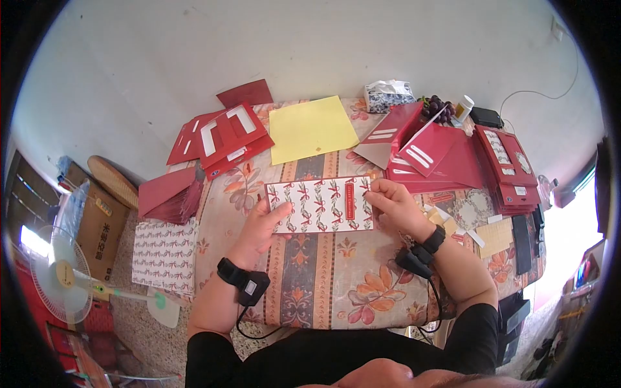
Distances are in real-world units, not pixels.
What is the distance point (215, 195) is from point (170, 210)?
4.80 inches

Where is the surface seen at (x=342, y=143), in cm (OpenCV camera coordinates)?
(8.1, -10.6, 46.0)

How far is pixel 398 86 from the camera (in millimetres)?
460

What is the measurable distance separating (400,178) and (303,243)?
0.24m

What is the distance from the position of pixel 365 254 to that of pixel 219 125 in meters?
0.52

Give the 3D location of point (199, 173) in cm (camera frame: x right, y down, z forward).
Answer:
(-30.0, -4.1, 49.4)

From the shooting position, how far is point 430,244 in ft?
0.87

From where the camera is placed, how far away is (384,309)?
29.2 cm

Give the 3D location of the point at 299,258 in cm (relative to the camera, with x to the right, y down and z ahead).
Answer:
(-1.5, 13.1, 35.7)

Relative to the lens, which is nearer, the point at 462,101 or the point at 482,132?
the point at 482,132

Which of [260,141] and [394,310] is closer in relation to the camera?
[394,310]

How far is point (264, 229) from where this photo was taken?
12.52 inches

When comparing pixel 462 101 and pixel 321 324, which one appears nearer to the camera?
pixel 321 324

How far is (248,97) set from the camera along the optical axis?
55.8 cm

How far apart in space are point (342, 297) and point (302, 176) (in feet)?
0.86

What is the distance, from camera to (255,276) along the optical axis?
0.29 meters

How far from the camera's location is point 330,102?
0.55m

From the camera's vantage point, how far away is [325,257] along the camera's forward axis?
1.154 feet

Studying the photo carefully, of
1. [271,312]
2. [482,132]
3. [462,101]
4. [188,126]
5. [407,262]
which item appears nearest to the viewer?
[407,262]

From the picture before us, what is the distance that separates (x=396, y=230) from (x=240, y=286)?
30.0 centimetres

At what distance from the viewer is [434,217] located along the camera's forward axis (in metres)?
0.34

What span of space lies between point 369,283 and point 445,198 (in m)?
0.25

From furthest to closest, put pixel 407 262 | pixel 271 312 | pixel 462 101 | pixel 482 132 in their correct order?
pixel 462 101 > pixel 482 132 > pixel 271 312 > pixel 407 262
